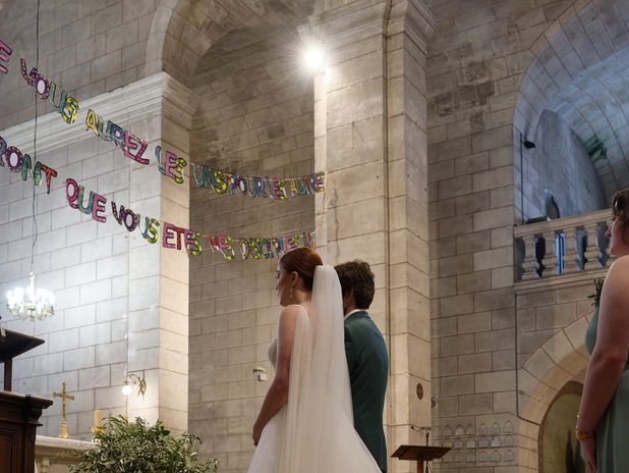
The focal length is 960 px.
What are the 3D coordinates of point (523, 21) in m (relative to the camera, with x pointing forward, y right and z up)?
(12.27, 2.67, 2.74)

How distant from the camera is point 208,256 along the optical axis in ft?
52.4

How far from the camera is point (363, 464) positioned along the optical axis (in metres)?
3.54

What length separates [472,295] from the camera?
1189cm

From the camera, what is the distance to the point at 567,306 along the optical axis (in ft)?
36.6

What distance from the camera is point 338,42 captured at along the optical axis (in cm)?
1021

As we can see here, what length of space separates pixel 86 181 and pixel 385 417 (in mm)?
5532

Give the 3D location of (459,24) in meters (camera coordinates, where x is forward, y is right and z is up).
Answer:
(12.67, 1.91, 2.78)

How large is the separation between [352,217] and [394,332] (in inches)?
49.1

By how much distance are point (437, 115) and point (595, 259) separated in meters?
3.00

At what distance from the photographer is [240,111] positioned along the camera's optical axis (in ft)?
52.4

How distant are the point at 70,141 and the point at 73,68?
1026 millimetres

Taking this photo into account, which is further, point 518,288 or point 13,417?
point 518,288

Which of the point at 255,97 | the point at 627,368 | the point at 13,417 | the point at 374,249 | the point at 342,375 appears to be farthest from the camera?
the point at 255,97

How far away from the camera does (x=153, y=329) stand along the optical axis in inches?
442

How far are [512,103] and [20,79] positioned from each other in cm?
681

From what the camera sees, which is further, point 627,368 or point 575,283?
point 575,283

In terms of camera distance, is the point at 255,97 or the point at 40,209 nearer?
the point at 40,209

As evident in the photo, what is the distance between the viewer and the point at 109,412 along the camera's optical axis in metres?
11.4

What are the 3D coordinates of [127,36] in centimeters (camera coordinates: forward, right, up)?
(1253, -243, 260)

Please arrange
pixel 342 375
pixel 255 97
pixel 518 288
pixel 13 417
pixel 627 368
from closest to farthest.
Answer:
1. pixel 627 368
2. pixel 342 375
3. pixel 13 417
4. pixel 518 288
5. pixel 255 97

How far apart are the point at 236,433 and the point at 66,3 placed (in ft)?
22.5

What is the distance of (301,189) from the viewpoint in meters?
10.4
